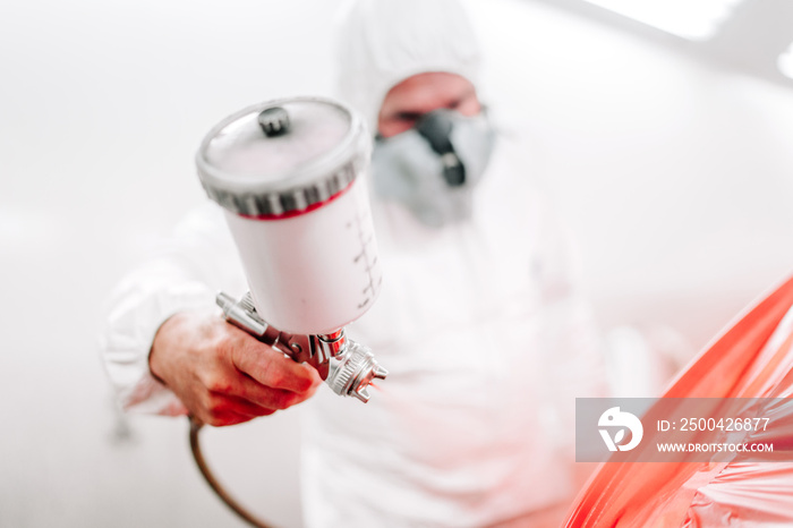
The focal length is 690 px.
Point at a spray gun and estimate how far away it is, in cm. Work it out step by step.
Location: (310, 349)
Opposite edges: (215, 299), (383, 379)
Size in the image = √((383 - 215)² + (379 - 299)²) = 186 px
Real size ≈ 11.7 cm
Distance = focal length × real size / size in the image = 690 × 11.7 / 186 = 43.4 cm
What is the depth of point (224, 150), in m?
0.348
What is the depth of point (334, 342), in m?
0.426
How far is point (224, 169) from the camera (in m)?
0.337
